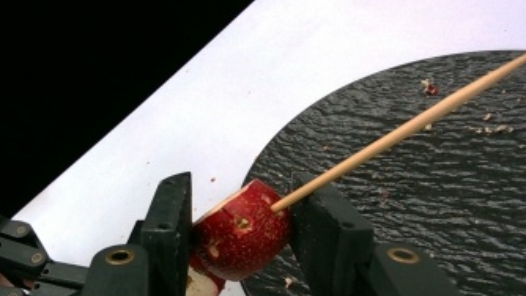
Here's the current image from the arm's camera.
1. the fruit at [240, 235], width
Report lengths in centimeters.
Something like 2.4 centimeters.
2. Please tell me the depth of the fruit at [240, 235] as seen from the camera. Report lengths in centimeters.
I'd say 9.1 centimeters.
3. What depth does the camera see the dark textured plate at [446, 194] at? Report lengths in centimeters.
The camera is 17.5 centimeters from the dark textured plate at [446, 194].
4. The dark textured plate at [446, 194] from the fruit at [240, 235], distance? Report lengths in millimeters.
I get 141 millimeters.
